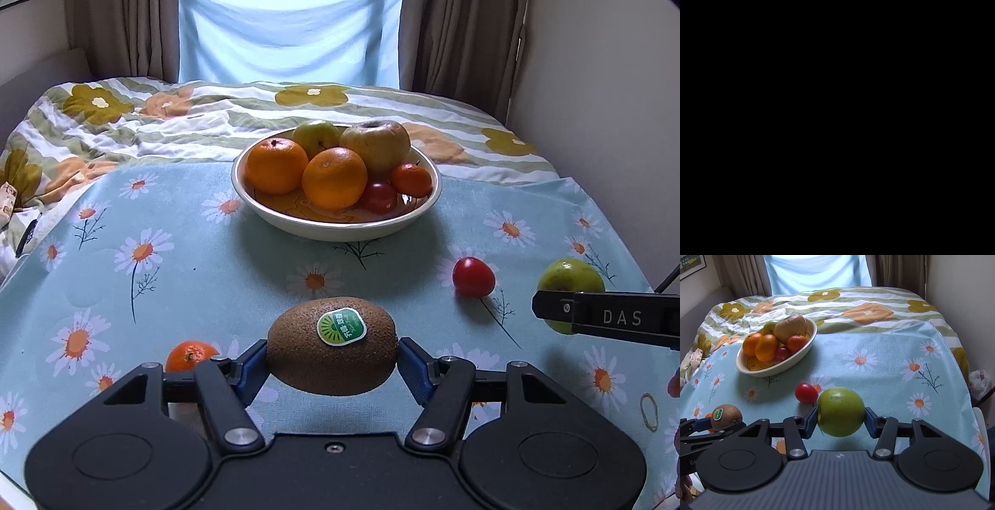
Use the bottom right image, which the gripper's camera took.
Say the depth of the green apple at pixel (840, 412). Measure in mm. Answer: 119 millimeters
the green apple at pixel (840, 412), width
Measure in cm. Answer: 4.2 centimeters
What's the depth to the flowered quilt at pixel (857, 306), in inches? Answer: 33.0 inches
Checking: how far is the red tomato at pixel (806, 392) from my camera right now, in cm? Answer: 20.6 centimeters
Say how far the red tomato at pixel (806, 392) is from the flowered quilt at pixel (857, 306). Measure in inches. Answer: 31.2 inches
